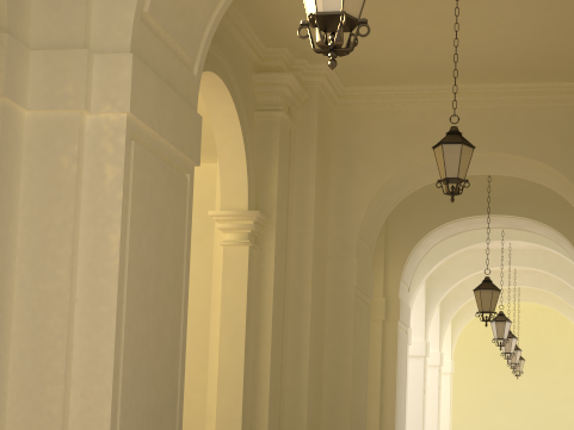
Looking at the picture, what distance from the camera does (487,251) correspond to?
94.5 feet

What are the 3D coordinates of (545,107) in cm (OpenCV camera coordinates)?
(384, -160, 1547)

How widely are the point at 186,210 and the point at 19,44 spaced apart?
190 cm

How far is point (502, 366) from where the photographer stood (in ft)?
134

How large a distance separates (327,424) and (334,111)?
15.7 feet

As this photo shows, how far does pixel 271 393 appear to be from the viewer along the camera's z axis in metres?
13.9

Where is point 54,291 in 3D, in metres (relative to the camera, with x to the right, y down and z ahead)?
(-1.58, 0.53, 7.33)

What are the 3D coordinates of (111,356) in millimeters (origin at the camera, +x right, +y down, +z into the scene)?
(-1191, 975, 7240)

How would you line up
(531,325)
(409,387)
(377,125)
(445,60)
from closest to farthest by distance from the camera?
(445,60) < (377,125) < (409,387) < (531,325)

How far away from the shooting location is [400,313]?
1992cm

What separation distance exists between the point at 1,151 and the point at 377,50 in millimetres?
8080

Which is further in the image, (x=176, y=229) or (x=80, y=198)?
(x=176, y=229)

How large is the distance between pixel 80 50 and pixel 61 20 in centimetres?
29

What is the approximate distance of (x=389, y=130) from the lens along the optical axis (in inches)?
630

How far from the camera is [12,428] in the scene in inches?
284

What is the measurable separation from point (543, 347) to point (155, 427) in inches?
1364

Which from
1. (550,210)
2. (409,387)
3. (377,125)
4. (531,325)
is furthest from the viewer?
(531,325)

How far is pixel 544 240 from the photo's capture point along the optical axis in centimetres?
2467

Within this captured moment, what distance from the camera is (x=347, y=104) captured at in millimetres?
16168

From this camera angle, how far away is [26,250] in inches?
293

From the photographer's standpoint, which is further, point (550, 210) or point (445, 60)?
point (550, 210)

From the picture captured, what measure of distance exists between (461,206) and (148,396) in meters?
13.1

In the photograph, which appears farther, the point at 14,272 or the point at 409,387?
the point at 409,387
